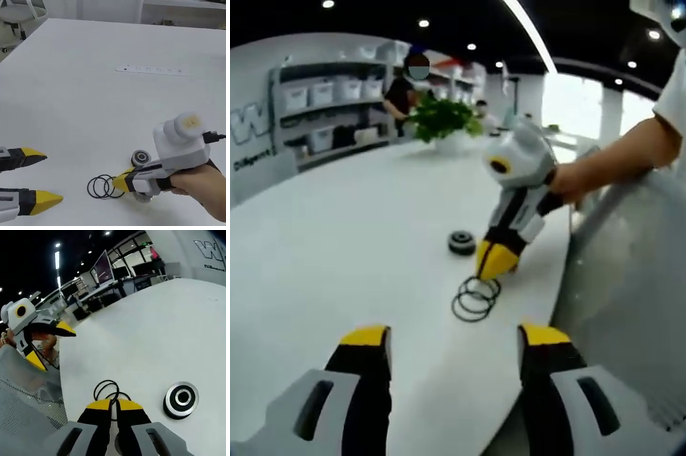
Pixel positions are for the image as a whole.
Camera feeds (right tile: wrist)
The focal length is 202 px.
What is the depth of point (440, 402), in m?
0.130
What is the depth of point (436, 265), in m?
0.283
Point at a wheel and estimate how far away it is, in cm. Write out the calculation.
Pixel: (461, 242)
Edges: (461, 230), (461, 255)
Span in the image = 255 − 230 = 25 px
Actual span ≈ 3.9 cm
Depth = focal length × actual span / span in the image = 202 × 3.9 / 25 = 31.5 cm
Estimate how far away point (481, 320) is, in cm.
20.6
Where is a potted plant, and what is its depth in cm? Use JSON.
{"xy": [444, 116], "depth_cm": 78.8}
